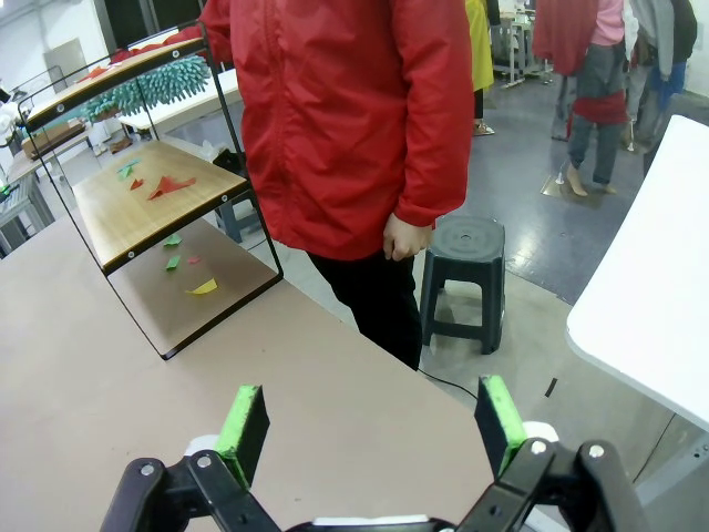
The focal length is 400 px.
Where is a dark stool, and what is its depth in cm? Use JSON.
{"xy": [465, 277], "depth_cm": 128.6}
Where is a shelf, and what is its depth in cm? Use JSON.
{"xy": [144, 200], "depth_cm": 48.8}
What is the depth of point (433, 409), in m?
0.38
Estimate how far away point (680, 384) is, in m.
0.33
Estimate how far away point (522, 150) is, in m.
2.70
